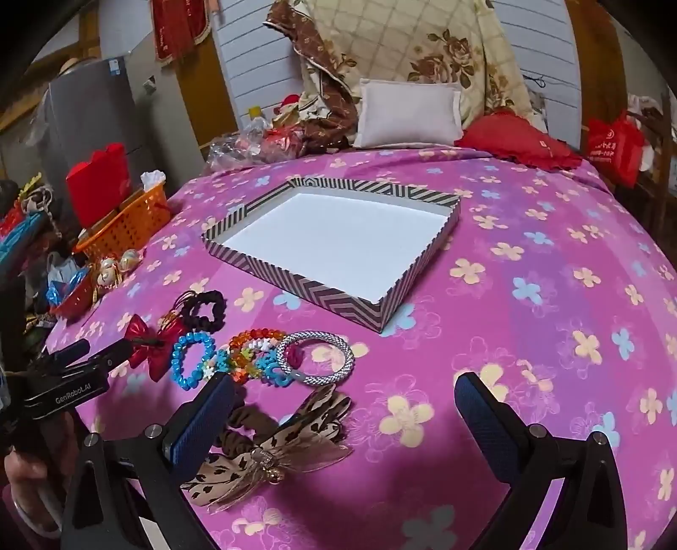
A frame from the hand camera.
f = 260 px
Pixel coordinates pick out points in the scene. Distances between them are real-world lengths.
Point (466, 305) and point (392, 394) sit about 11.4cm from each other.
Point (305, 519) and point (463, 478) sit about 10.6cm from each other.
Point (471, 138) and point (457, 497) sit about 90.2cm from each other.
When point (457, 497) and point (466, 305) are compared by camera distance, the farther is point (466, 305).
